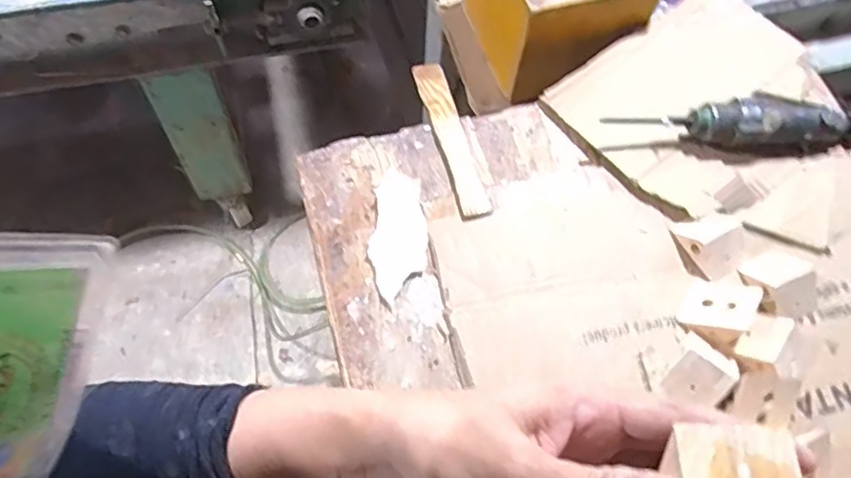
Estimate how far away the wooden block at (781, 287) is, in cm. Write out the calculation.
Edge pixels: (739, 275), (816, 275)
Physical size ≈ 7.7 cm
Size in the image = 816 − 739 = 77 px
Focal length ≈ 620 px
Distance from the camera = focal length × physical size / size in the image = 620 × 7.7 / 77 = 62.0 cm
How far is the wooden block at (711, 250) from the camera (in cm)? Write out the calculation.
Edge pixels: (668, 230), (743, 230)
Physical size ≈ 7.6 cm
Size in the image = 743 − 668 = 75 px
Distance from the camera = focal length × physical size / size in the image = 620 × 7.6 / 75 = 62.8 cm
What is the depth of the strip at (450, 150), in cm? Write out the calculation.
Edge pixels: (425, 64), (478, 217)
Physical size ≈ 18.8 cm
Size in the image = √((478 − 425)² + (217 − 64)²) = 162 px
Distance from the camera = focal length × physical size / size in the image = 620 × 18.8 / 162 = 72.0 cm
